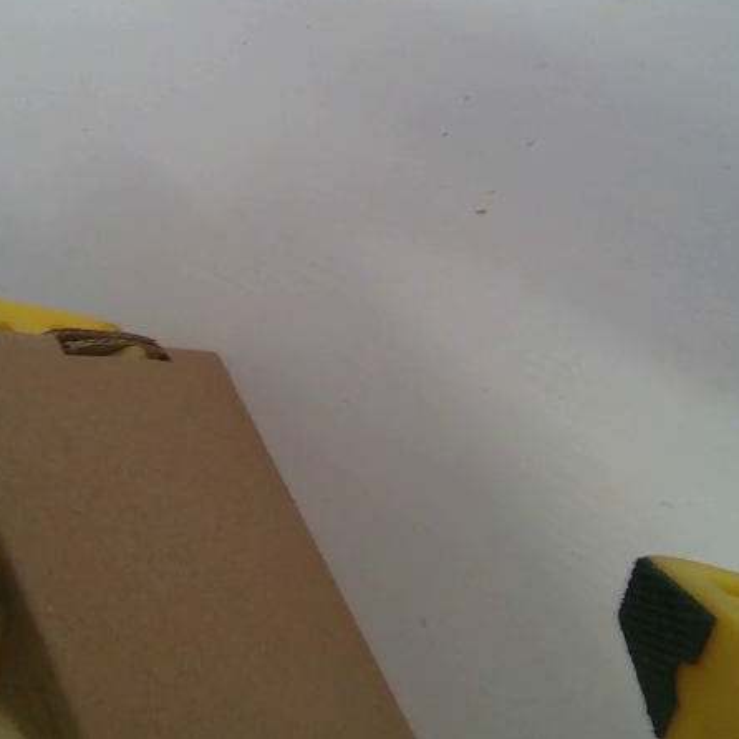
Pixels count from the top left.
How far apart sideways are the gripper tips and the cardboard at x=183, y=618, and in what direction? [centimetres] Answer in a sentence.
The lateral offset of the cardboard from the gripper fingertips is 2.4 cm left.
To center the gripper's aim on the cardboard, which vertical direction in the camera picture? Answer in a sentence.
For pointing at the cardboard, the required shift in the wrist image is down.
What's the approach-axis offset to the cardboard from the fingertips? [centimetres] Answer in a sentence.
Moving straight along its axis, the tool tip reaches the level of the cardboard after 1.3 cm.
